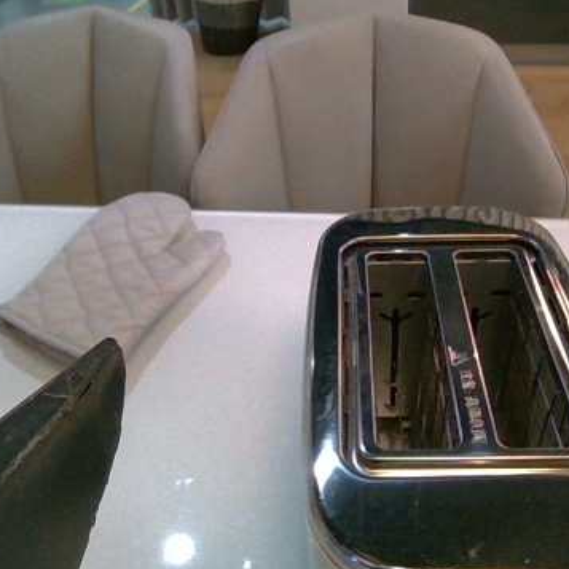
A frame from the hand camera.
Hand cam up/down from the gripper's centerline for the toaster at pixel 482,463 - down
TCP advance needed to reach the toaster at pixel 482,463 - 10 cm
